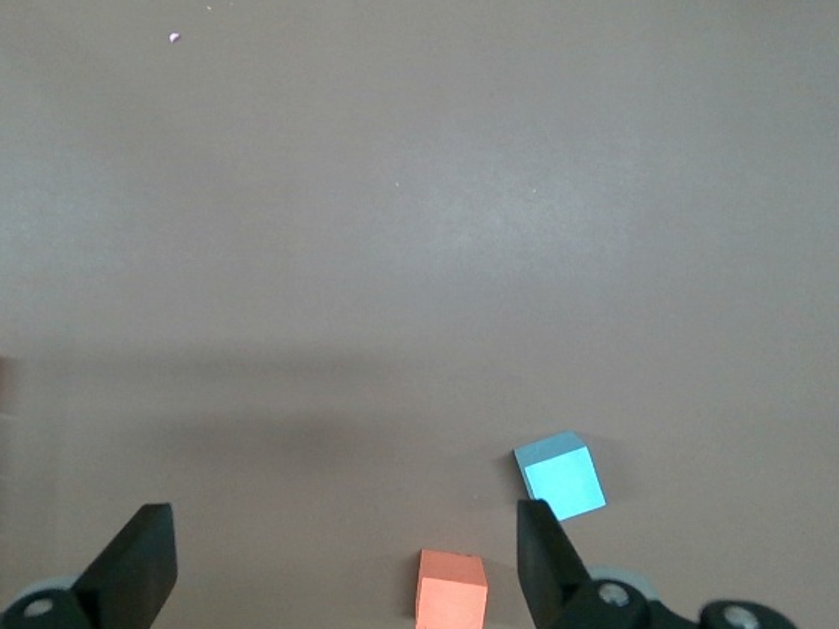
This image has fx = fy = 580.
how far is the hand from the cyan block near column 557, row 467 at the finger tips
A) 273 millimetres B) 419 millimetres C) 992 millimetres D) 645 millimetres
Answer: B
How far must the end effector travel sideways and vertically to aim directly at the orange block near column 451, row 587?
A) left 75 millimetres; up 259 millimetres B) right 75 millimetres; down 259 millimetres C) left 75 millimetres; down 259 millimetres D) right 75 millimetres; up 259 millimetres
Answer: B
In the approach direction, what's the distance between the fingertips and the orange block near column 451, row 587?
A) 37 millimetres B) 168 millimetres C) 355 millimetres D) 79 millimetres
Answer: C
